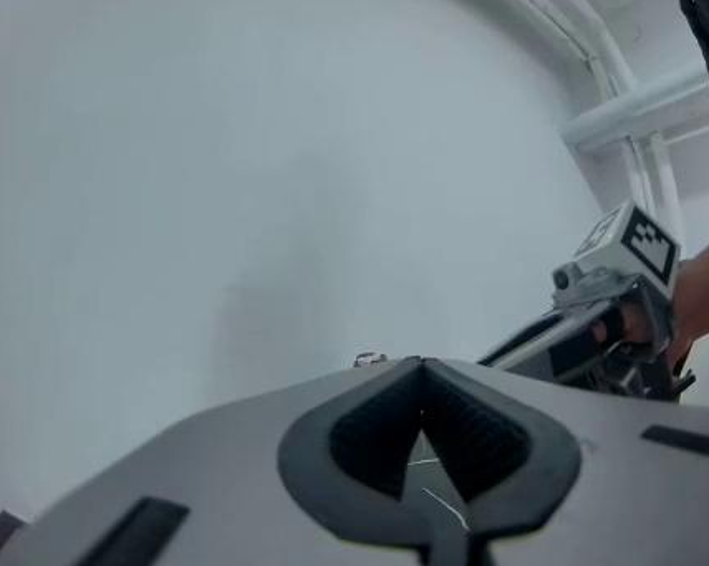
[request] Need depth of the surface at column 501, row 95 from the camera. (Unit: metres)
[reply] Close to 0.913 metres.
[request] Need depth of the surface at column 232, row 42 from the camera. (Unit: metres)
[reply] Close to 0.609 metres.
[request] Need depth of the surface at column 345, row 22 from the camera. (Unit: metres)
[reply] Close to 0.699 metres.
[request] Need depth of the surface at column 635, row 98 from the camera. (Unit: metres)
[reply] Close to 0.549 metres.
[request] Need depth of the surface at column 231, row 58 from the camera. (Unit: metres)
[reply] Close to 0.615 metres.
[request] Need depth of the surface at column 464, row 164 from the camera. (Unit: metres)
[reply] Close to 0.843 metres.
